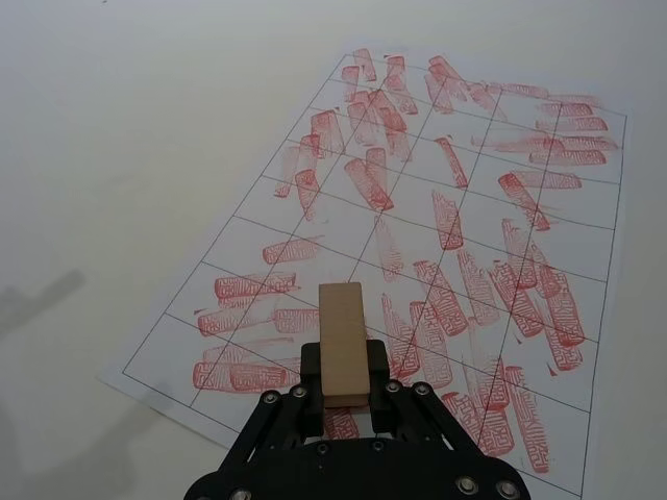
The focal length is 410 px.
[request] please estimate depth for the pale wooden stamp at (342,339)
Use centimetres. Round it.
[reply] 16 cm.
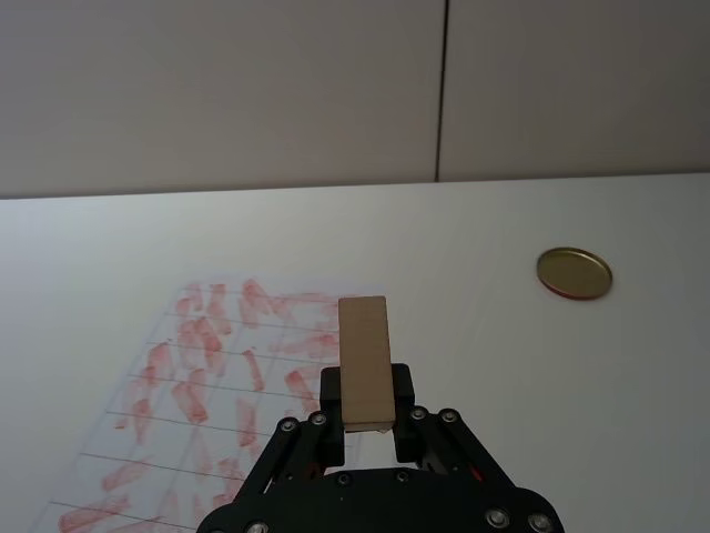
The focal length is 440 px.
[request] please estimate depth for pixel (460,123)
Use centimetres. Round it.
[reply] 48 cm.
